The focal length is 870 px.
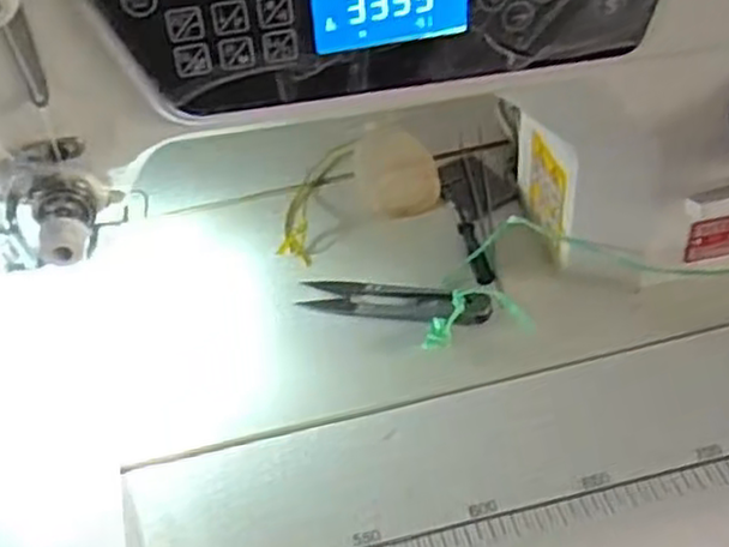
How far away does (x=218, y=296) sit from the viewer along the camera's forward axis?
1.469 feet

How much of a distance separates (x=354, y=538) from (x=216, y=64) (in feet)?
0.638

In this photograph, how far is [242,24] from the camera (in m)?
0.305

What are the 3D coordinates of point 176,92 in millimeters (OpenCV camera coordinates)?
(-68, -66, 316)

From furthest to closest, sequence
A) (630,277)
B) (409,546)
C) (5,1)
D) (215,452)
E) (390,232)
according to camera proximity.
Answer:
(390,232) > (630,277) > (215,452) > (409,546) > (5,1)

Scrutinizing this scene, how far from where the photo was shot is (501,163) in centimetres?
50.7

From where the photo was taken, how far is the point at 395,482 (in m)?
0.372

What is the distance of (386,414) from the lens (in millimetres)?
396

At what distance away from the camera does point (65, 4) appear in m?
0.292

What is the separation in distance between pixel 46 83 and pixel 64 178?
4.0cm

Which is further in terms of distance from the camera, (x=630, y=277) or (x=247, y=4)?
(x=630, y=277)

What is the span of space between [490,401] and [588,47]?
0.161 metres

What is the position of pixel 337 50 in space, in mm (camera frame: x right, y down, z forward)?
(-10, -82, 321)

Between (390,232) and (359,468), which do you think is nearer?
(359,468)

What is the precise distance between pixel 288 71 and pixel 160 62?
0.151ft

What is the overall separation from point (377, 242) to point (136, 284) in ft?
0.429

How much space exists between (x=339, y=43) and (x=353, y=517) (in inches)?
7.50

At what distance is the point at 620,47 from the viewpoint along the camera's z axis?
337 mm

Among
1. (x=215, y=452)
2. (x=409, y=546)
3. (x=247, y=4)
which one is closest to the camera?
(x=247, y=4)

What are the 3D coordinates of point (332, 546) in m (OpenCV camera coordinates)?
(-0.013, 0.111, 0.353)

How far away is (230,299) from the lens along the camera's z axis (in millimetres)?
447

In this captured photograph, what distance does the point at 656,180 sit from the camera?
0.397 metres

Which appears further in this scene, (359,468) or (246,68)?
(359,468)
